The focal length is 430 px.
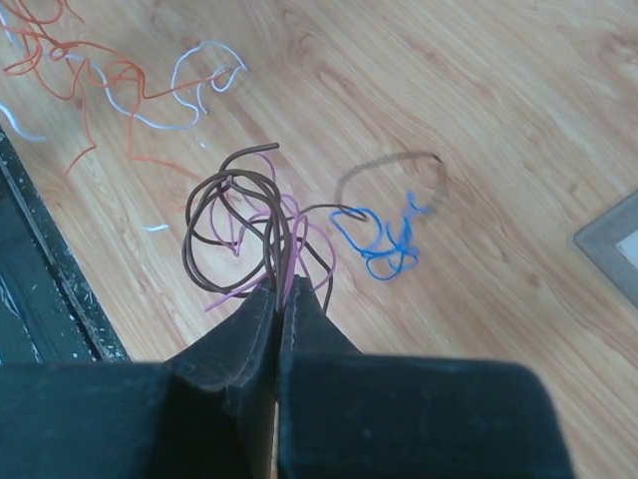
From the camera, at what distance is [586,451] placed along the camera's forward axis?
0.341m

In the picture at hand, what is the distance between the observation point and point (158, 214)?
1.556 ft

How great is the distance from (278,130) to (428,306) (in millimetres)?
231

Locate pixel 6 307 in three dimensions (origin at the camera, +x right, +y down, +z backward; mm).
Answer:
(-391, 85, -510)

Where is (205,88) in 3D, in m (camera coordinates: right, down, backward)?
(-0.129, -0.172, -0.477)

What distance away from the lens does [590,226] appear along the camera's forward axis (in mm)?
338

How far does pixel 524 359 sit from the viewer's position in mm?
360

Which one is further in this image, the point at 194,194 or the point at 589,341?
the point at 194,194

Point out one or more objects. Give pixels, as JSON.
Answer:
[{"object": "thin purple wire", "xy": [334, 255]}]

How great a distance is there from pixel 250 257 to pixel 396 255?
146 mm

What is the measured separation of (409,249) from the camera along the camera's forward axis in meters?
0.396

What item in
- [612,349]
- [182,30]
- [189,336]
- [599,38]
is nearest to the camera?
[612,349]

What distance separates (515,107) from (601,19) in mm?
99

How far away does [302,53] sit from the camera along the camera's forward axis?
1.475 ft

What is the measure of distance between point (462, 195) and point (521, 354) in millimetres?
143

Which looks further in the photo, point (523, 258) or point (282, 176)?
point (282, 176)

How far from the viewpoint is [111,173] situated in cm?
50.0

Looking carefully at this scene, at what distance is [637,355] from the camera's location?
34.0cm
